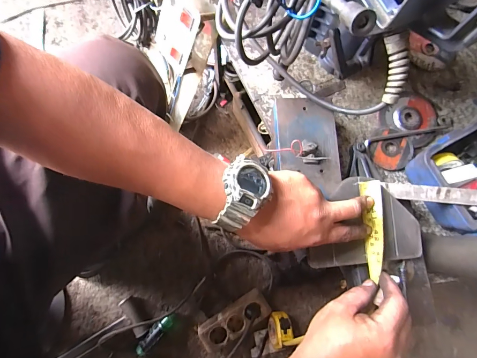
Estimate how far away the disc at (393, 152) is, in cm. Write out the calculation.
Endpoints: (367, 150), (414, 150)
Actual size ≈ 7.0 cm
Size in the image = 414 - 367 = 47 px
Focal length ≈ 310 px
Depth = focal length * actual size / size in the image = 310 * 7.0 / 47 = 46.2 cm
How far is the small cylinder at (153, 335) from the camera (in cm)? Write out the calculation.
Endpoints: (174, 314), (136, 354)
Actual size ≈ 12.1 cm
Size in the image = sqrt((174 - 136)^2 + (354 - 314)^2) = 55 px
Depth = focal length * actual size / size in the image = 310 * 12.1 / 55 = 68.2 cm
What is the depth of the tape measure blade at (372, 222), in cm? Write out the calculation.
Endpoints: (370, 180), (376, 284)
Actual size ≈ 12.8 cm
Size in the image = sqrt((376 - 370)^2 + (284 - 180)^2) = 104 px
Depth = focal length * actual size / size in the image = 310 * 12.8 / 104 = 38.2 cm
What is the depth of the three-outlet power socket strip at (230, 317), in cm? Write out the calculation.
Endpoints: (202, 344), (266, 300)
Actual size ≈ 17.2 cm
Size in the image = sqrt((266 - 202)^2 + (344 - 300)^2) = 78 px
Depth = focal length * actual size / size in the image = 310 * 17.2 / 78 = 68.4 cm
